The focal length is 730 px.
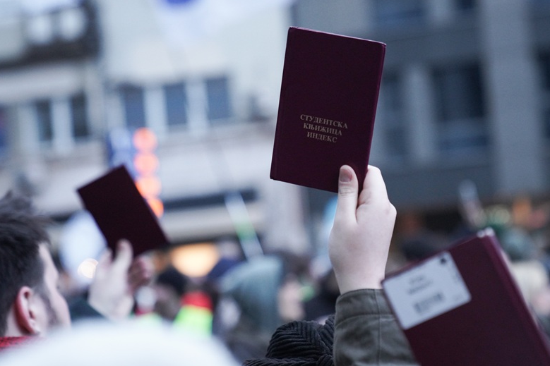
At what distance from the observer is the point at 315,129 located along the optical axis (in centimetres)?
160

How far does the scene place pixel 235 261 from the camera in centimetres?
751

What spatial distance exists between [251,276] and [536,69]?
14.8 meters

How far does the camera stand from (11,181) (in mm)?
18887

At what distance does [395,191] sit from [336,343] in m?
16.1

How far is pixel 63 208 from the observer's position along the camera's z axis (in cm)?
1904

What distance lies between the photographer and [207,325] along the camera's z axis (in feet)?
17.6

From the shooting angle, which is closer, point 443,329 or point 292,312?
point 443,329

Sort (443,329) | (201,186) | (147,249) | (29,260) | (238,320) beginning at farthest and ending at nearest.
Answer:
(201,186), (238,320), (147,249), (29,260), (443,329)

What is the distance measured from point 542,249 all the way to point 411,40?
402 inches

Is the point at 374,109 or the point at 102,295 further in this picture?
the point at 102,295

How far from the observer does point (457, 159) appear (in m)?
17.3

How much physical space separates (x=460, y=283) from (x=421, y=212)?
16.8 metres

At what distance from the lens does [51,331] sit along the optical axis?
6.50 ft

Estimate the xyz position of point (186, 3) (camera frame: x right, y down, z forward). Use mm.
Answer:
(-1532, -3125, 12588)

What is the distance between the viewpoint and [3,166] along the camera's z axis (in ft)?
63.8

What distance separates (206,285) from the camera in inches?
246

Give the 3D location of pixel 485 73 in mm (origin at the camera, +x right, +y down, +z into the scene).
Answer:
(5014, -2608, 17286)

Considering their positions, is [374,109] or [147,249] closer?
[374,109]

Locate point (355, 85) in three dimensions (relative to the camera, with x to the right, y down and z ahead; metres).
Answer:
(0.17, -0.21, 1.57)

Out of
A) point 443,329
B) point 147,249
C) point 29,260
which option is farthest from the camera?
point 147,249

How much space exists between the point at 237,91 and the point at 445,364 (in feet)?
56.4

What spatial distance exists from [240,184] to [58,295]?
15737 mm
